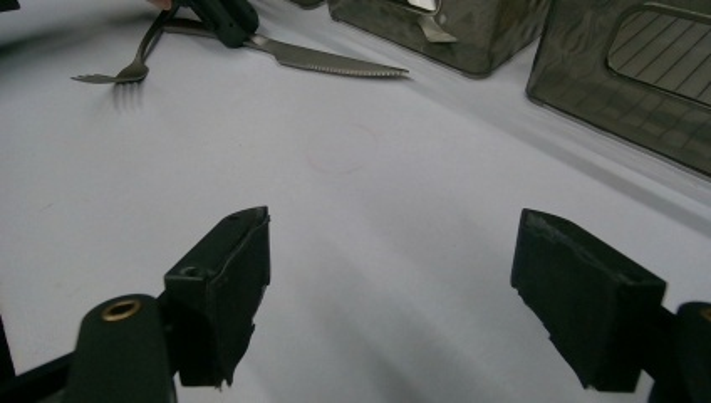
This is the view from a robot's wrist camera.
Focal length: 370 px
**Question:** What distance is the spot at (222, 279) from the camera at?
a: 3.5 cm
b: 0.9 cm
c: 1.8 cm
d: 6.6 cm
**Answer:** d: 6.6 cm

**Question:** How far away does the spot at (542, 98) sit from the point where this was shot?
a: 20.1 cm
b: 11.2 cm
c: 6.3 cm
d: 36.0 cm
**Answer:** a: 20.1 cm

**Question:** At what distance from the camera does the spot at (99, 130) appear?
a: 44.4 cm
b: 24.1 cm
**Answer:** b: 24.1 cm

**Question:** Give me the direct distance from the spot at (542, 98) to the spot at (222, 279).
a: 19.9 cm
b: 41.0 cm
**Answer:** a: 19.9 cm

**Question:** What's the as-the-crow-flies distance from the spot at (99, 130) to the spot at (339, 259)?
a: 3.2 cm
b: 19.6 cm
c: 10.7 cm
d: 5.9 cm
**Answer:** b: 19.6 cm

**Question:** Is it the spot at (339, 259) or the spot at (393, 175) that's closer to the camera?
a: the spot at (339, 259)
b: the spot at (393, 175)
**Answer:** a: the spot at (339, 259)

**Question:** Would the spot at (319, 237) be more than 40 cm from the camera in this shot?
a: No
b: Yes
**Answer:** a: No

